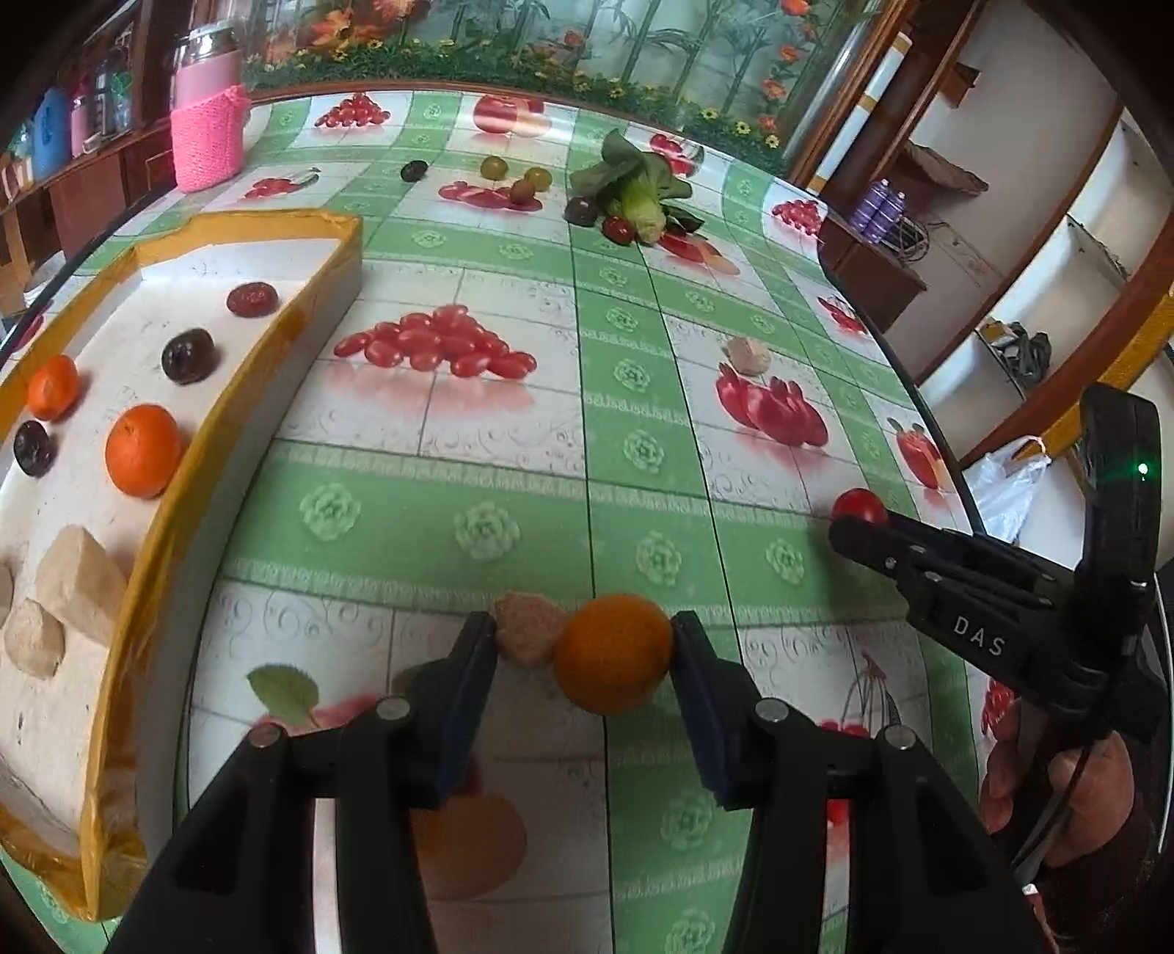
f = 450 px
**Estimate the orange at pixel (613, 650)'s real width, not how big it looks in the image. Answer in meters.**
0.028 m

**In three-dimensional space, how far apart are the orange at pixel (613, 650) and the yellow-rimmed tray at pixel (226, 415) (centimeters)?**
12.5 cm

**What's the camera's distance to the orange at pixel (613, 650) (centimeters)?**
10.2 cm

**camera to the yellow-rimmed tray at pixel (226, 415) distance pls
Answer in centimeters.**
9.9 cm

